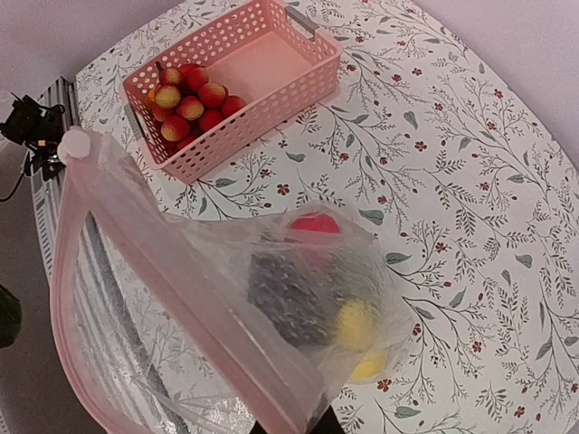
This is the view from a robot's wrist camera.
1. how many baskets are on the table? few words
Just one basket
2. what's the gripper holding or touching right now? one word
Bag
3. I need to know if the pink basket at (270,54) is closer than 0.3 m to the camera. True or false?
False.
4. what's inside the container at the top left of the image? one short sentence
It's a bunch of small round red and yellow fruits.
